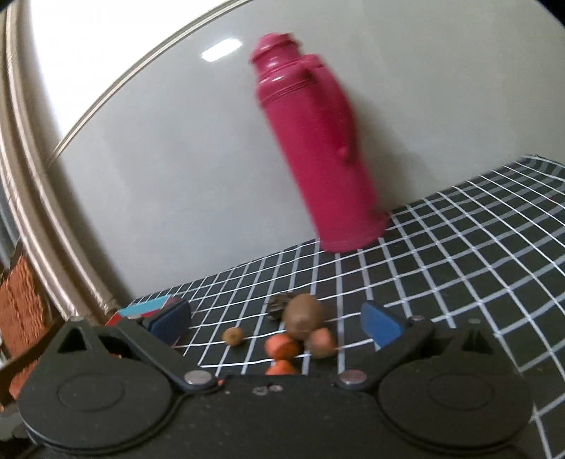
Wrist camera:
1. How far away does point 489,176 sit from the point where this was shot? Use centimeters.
Approximately 40.4 centimeters.
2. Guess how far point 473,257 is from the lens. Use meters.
It's about 0.261 meters away.
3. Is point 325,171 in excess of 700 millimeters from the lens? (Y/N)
N
